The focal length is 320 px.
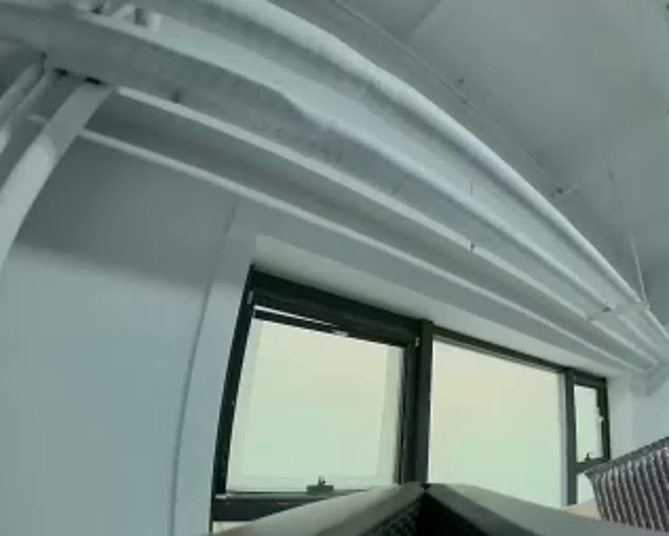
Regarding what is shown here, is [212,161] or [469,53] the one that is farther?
[469,53]

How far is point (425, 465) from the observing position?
1247mm

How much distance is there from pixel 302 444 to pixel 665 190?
3.51m

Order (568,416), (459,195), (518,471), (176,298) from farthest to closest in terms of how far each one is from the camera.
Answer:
1. (568,416)
2. (518,471)
3. (459,195)
4. (176,298)

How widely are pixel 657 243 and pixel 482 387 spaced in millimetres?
2989

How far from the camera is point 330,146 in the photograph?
3.148 feet

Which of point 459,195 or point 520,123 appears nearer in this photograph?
point 459,195

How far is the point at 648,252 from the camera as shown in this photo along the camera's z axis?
8.488 feet

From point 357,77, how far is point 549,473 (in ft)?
8.80

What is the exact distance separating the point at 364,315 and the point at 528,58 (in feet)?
6.11

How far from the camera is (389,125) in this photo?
86.1cm

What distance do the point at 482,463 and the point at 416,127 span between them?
1.77 meters

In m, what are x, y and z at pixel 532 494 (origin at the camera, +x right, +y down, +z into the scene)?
(1.313, 1.568, 1.542)

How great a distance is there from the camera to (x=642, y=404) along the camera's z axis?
2.24 metres

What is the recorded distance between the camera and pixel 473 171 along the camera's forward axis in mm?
938

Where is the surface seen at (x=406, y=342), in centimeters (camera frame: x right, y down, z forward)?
(34.8, 36.9, 151.5)

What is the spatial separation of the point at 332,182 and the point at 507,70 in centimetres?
152.9

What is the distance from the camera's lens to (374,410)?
54.90 inches

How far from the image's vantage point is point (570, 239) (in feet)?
3.64

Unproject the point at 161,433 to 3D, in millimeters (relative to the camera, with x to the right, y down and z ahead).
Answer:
(-477, 407, 756)

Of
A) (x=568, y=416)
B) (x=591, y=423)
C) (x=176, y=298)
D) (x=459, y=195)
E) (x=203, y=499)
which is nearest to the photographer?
(x=203, y=499)

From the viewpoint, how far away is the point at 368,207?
127.5 centimetres
